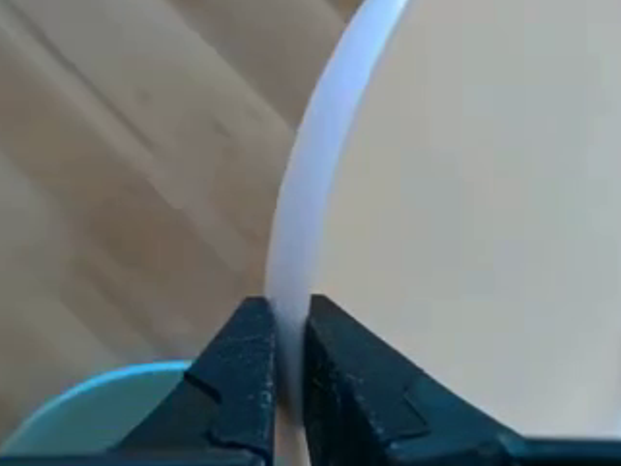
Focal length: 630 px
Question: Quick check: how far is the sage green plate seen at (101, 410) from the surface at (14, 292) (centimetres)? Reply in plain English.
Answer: Around 6.1 cm.

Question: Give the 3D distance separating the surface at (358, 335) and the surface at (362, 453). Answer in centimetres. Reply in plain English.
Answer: My estimate is 2.3 cm.

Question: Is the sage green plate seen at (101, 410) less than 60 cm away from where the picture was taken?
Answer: Yes.

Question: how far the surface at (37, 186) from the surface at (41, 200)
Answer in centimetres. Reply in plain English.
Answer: It's about 0.6 cm.

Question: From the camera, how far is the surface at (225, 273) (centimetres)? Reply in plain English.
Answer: Roughly 26.3 cm from the viewpoint.

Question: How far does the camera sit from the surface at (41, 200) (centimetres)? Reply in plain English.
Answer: Estimated at 24.4 cm.

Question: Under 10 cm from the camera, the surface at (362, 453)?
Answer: Yes.

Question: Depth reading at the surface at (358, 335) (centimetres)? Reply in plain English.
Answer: Depth: 9.0 cm.

